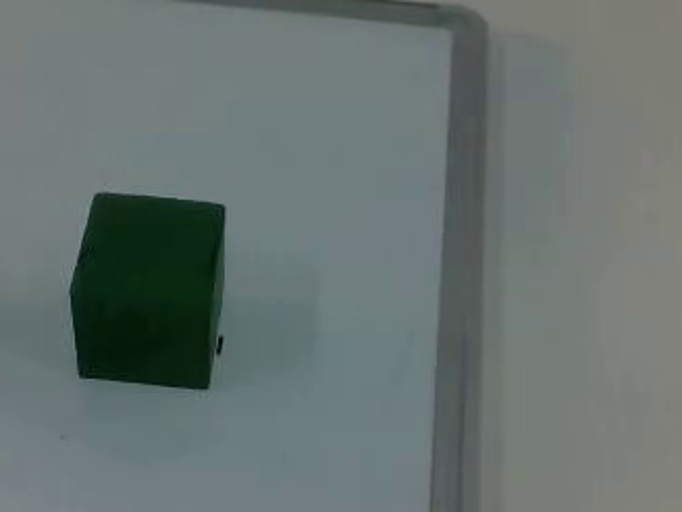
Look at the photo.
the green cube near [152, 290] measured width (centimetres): 5.1
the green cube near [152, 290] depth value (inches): 17.0
